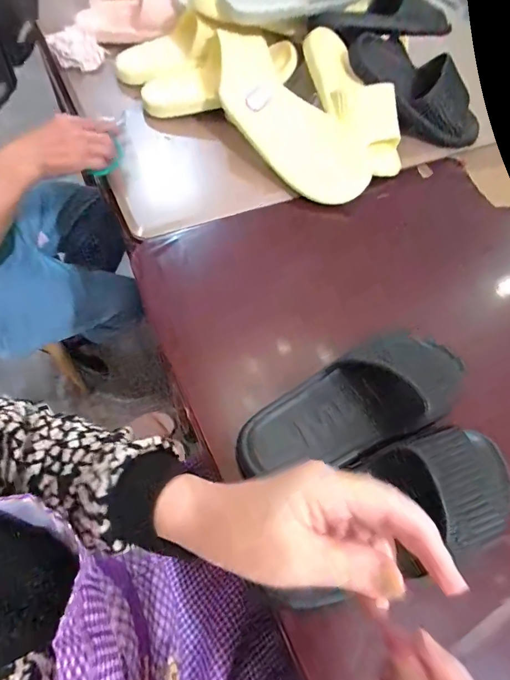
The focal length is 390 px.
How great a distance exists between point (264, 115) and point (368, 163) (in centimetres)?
17.4

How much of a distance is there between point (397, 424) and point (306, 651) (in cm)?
34.5

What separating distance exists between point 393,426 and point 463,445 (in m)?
0.10

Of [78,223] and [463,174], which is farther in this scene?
[78,223]

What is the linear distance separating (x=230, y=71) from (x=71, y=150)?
0.943 ft

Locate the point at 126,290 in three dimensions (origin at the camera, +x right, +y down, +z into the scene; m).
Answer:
(-0.289, -0.111, 0.885)

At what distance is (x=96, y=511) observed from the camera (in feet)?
0.83

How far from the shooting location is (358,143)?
593 mm

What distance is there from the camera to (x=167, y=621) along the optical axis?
0.44 m

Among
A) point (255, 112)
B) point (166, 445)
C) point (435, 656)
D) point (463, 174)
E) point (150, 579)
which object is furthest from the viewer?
point (463, 174)

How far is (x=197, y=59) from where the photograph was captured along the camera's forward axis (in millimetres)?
685

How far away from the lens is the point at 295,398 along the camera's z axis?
0.41 meters

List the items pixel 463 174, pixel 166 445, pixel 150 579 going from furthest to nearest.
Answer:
pixel 463 174
pixel 150 579
pixel 166 445

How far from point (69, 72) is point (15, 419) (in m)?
0.73

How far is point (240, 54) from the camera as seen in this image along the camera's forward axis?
61.8 centimetres

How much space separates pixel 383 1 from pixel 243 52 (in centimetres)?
25.6

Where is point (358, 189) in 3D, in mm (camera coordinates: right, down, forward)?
(154, -222, 581)

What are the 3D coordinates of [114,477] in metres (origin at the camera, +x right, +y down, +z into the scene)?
(-0.093, 0.091, 0.260)

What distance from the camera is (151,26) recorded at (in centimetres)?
76.2

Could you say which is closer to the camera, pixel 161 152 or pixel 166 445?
pixel 166 445

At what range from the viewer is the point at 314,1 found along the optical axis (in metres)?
0.63

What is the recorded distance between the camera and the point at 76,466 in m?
0.28

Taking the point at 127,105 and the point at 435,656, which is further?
the point at 127,105
